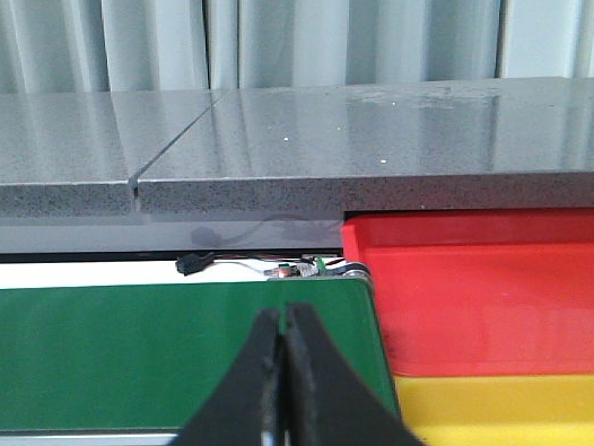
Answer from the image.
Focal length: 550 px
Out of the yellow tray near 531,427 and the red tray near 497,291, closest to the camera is the yellow tray.
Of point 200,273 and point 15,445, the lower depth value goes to point 15,445.
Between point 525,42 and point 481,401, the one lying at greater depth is point 525,42.
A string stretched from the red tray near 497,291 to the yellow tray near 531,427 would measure 16.5 cm.
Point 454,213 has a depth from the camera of 58.4 cm.
